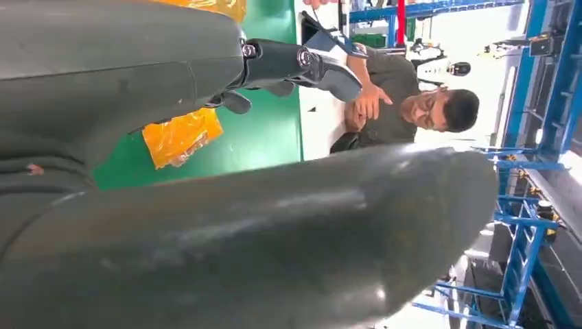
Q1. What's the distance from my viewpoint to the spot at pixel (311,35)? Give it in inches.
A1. 32.1 inches

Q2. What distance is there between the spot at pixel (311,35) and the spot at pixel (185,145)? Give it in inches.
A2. 23.5 inches

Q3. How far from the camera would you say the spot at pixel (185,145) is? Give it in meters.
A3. 0.355 meters

